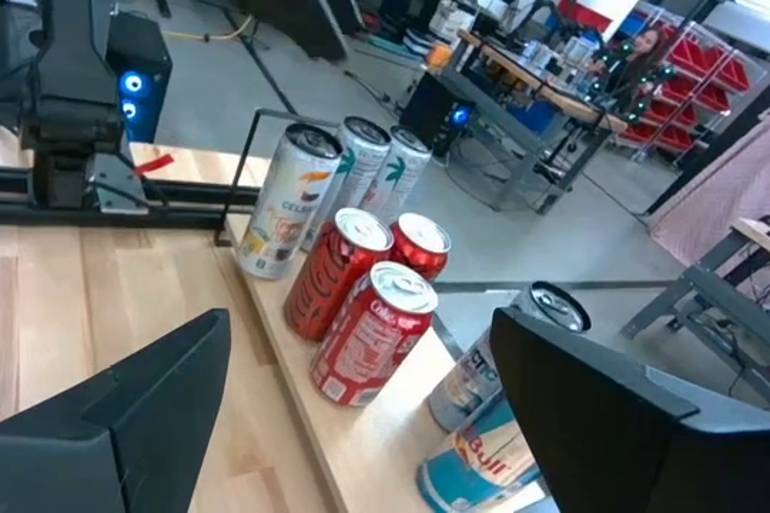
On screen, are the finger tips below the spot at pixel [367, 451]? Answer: No
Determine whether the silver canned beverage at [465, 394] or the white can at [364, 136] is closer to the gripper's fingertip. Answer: The silver canned beverage
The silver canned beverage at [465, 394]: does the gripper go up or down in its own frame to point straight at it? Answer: Down
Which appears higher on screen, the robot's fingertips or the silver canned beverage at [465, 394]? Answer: The robot's fingertips
